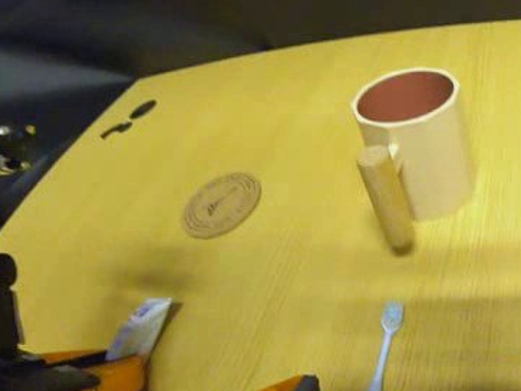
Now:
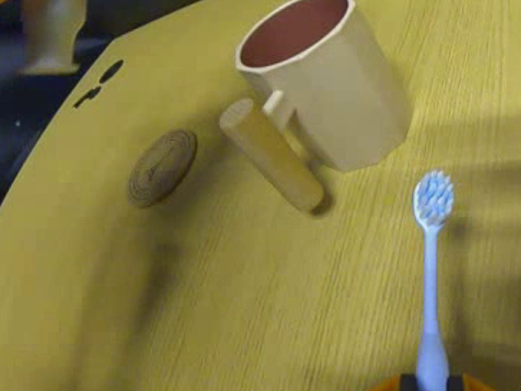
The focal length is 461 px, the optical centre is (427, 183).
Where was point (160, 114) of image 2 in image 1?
[212, 155]
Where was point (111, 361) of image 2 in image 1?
[164, 380]
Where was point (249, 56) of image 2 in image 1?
[366, 112]
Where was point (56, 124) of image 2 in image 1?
[77, 151]
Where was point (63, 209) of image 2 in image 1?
[95, 232]
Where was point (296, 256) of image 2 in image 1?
[381, 289]
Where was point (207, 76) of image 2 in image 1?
[263, 127]
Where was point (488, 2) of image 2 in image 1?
out of view
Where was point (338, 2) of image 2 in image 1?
[441, 80]
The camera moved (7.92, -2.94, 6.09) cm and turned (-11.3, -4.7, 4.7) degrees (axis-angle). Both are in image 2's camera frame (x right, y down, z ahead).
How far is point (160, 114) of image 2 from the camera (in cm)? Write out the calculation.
Match in image 1: (212, 155)
Lens distortion: too large to triangulate
Depth ~ 45.9 cm
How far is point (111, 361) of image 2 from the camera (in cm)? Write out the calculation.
Match in image 1: (164, 380)
Lens distortion: too large to triangulate
Depth ~ 27.3 cm
